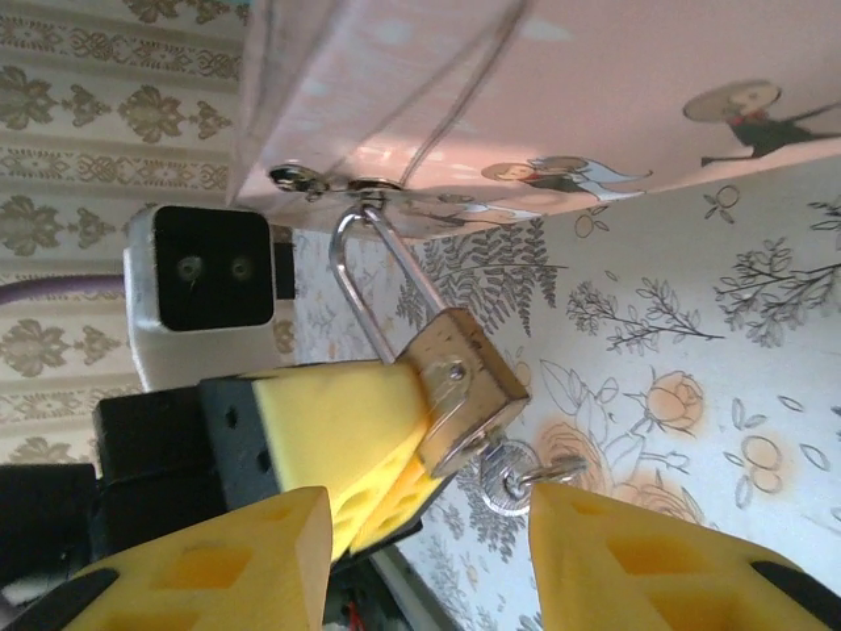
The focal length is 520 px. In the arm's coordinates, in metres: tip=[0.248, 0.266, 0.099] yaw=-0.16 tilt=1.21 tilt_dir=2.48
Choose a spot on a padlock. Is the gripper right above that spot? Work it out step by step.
Padlock: at (477, 395)
Going straight down, the gripper lands at: (743, 455)
Offset right in the picture ~ -0.004 m
Offset up in the picture ~ 0.020 m
Picture right, in the arm's axes = (cos(yaw), sin(yaw)) = (cos(-0.16), sin(-0.16)) = (0.987, -0.159)
Picture up, in the arm's axes = (-sin(yaw), cos(yaw)) = (0.159, 0.987)
Move = offset right * picture right + offset up * picture up = -0.004 * (0.987, -0.159) + 0.020 * (0.159, 0.987) = (-0.001, 0.020) m
New position = tip + move = (0.248, 0.266) + (-0.001, 0.020) = (0.247, 0.286) m
Distance to move = sqrt((-0.001)**2 + 0.020**2) = 0.02002 m
Lined up (within 0.02 m)? 0.02002 >= 0.02, so no
